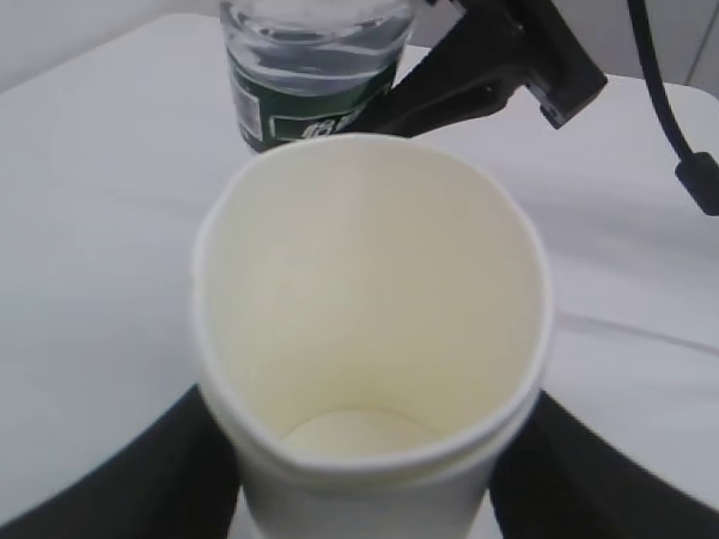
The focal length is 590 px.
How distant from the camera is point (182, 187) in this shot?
1.260ft

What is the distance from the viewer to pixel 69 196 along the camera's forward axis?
36.9 centimetres

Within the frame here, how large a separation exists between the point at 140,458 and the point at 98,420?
0.559ft

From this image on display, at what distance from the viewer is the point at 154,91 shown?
507 mm

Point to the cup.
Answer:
(371,348)

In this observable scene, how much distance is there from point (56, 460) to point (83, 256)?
13.3cm

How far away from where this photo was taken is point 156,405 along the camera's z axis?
0.244 metres

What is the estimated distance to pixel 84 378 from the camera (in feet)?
0.827

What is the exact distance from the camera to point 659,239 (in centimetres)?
36.3

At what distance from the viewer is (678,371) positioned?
27.5cm

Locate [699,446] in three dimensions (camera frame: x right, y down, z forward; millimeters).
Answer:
(137, 71, 243)

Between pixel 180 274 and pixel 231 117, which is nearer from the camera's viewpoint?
pixel 180 274

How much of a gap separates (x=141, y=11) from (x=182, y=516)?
0.707 m

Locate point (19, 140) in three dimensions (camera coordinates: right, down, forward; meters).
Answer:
(-0.246, -0.094, 0.426)

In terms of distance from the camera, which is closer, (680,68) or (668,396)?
(668,396)

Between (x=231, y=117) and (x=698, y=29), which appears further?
(x=698, y=29)

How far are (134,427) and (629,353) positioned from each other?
0.224 m

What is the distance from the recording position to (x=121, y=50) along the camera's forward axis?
1.925 ft
